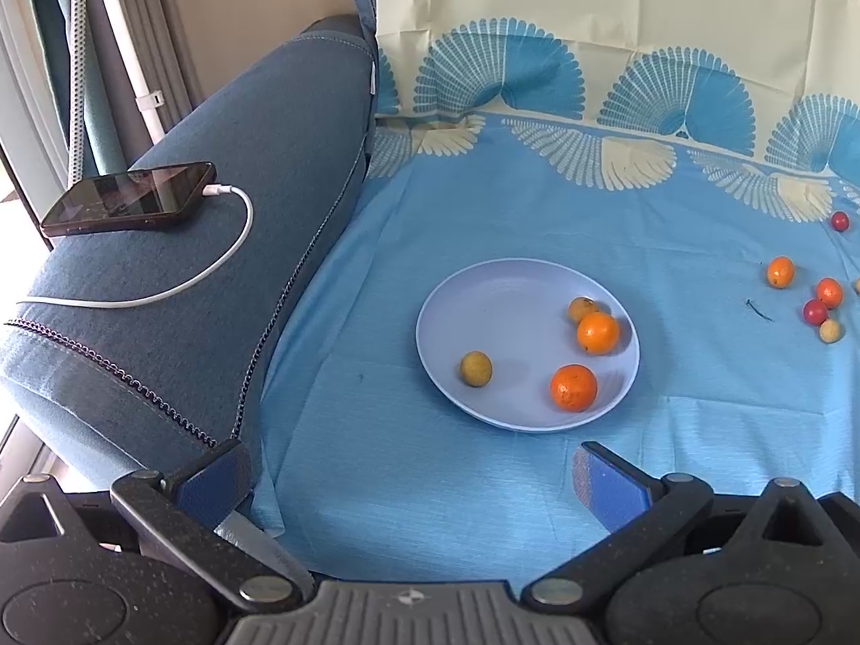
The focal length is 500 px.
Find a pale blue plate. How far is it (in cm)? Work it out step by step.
Location: (504, 309)
Endpoints: (416, 323), (637, 367)
Apparent size = √((637 - 416)² + (367 - 323)²) = 225 px
Real size ≈ 19.9 cm
Depth = focal length · real size / apparent size = 500 · 19.9 / 225 = 44.2 cm
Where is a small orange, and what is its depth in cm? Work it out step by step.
Location: (574, 387)
Endpoints: (574, 364), (574, 411)
Apparent size = 411 - 364 = 47 px
Real size ≈ 3.8 cm
Depth = focal length · real size / apparent size = 500 · 3.8 / 47 = 40.4 cm
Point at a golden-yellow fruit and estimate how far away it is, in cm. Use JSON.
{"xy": [474, 369], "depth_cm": 40.6}
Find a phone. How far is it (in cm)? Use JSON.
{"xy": [160, 198], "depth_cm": 34.4}
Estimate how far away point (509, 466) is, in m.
0.365
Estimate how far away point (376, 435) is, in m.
0.393
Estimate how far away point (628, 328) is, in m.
0.425
